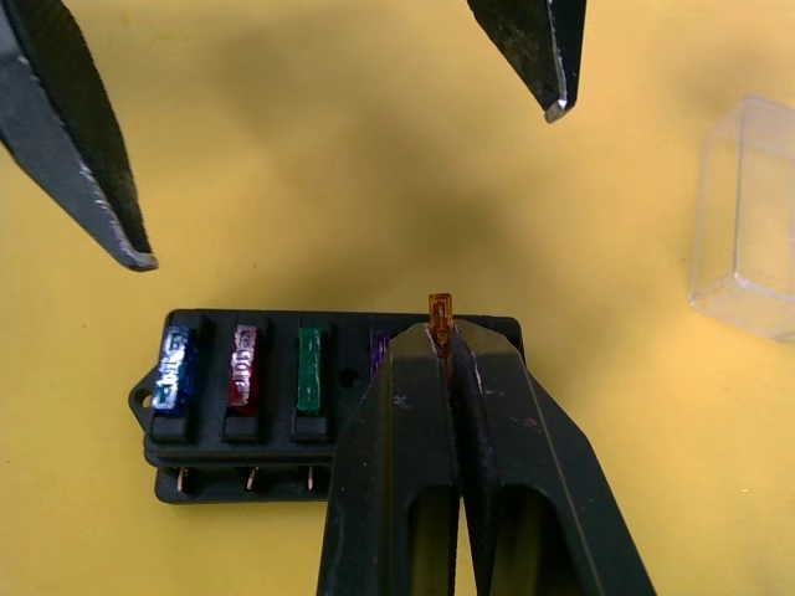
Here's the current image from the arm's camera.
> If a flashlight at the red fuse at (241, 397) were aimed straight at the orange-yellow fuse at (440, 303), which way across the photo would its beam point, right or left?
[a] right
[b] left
a
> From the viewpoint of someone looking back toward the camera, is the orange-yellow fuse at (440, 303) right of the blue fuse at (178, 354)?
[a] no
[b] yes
a
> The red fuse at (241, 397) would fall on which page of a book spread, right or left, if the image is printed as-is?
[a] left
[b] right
a
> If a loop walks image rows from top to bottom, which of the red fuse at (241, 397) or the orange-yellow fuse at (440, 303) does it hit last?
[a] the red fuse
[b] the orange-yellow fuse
a
